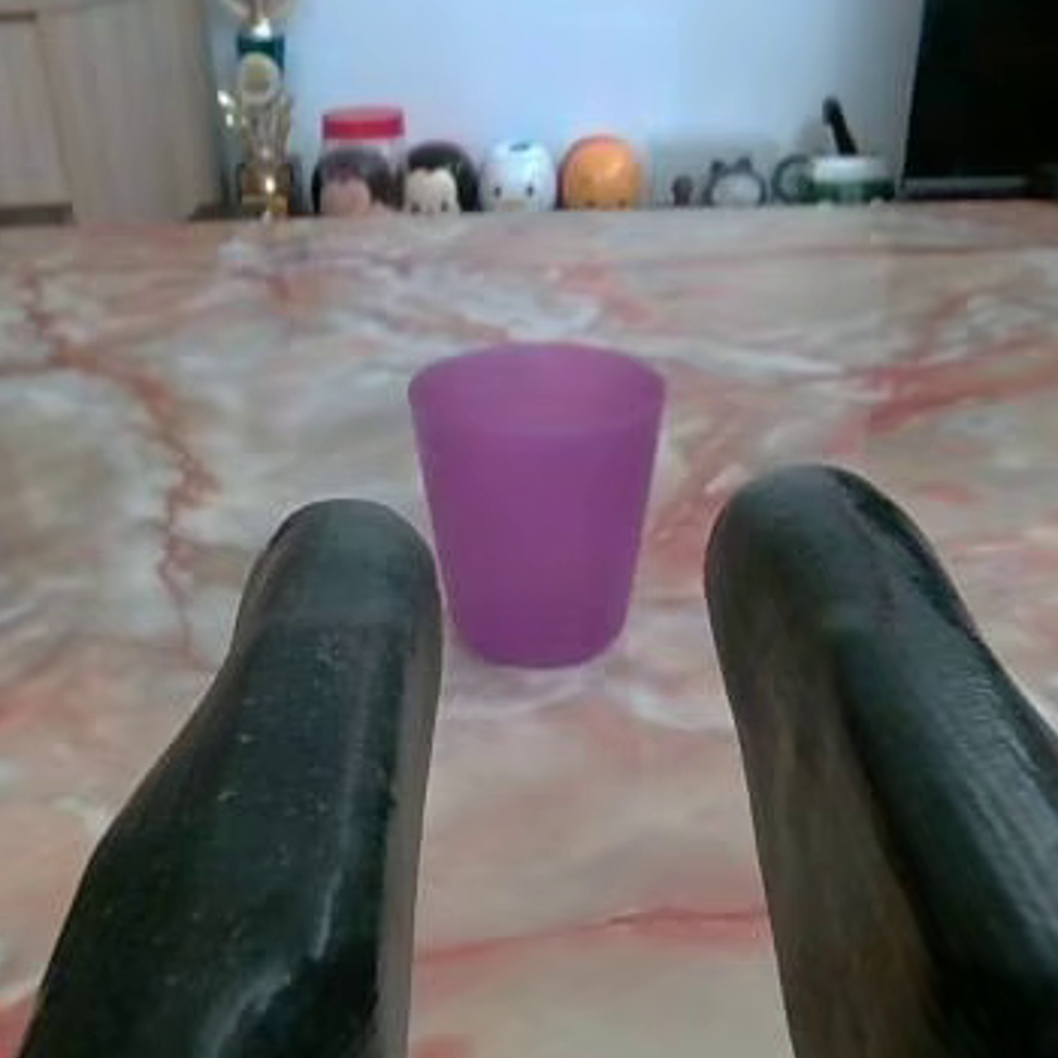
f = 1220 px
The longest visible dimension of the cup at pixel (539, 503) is four inches.
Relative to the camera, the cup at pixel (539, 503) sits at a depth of thirteen inches.
